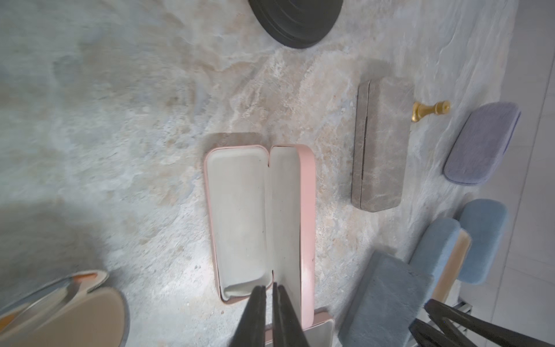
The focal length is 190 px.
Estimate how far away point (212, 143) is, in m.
0.192
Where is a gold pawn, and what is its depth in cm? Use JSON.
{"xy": [430, 111], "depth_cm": 28.5}
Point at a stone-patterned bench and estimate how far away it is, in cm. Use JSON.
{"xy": [120, 134], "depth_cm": 16.1}
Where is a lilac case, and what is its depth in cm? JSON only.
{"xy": [482, 142], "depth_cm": 33.2}
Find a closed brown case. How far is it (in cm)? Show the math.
Position in the image: (381, 143)
Opposite edges: (354, 141), (408, 147)
Apparent span = √((408 - 354)² + (147 - 141)²) = 54 px
Physical span ≈ 7.3 cm
Depth = focal length · physical span / apparent span = 190 · 7.3 / 54 = 25.7 cm
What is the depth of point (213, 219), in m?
0.205
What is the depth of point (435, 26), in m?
0.292
